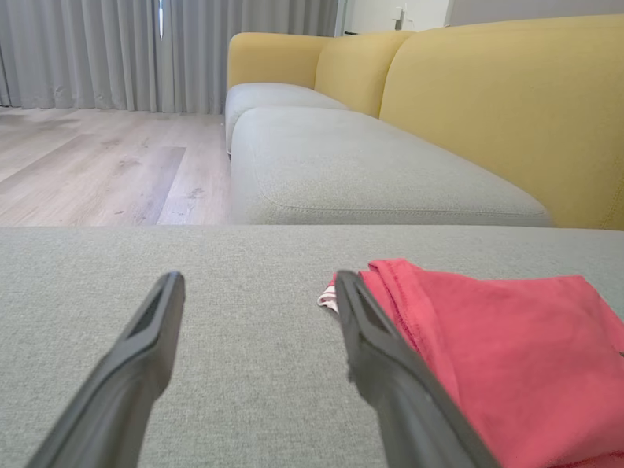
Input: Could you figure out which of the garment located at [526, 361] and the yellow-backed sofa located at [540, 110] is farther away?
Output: the yellow-backed sofa
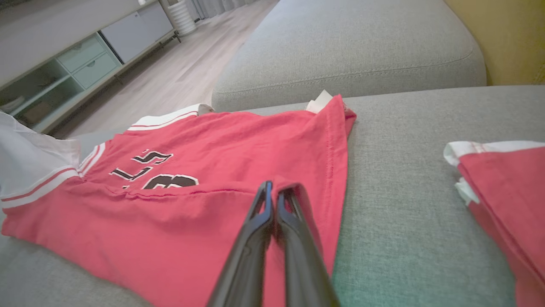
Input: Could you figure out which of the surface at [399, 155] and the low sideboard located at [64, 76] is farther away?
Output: the low sideboard located at [64, 76]
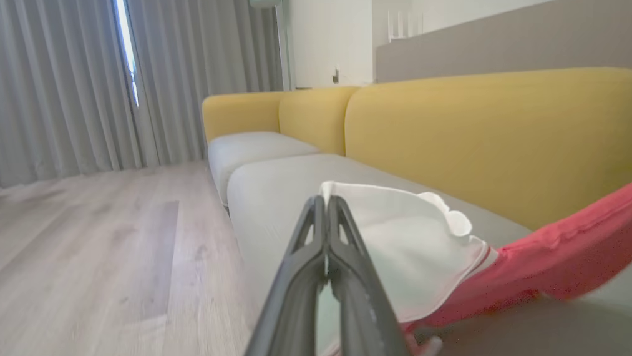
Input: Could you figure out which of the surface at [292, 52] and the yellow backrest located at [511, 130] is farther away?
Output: the surface at [292, 52]
